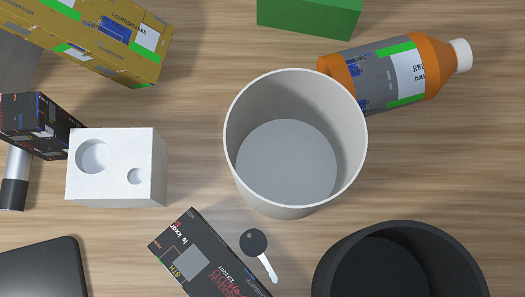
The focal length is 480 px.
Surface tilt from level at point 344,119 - 90°
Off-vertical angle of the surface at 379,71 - 82°
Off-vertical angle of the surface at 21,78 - 0°
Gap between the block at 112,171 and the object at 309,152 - 5.9 centimeters
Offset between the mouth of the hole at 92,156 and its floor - 1.5 centimeters
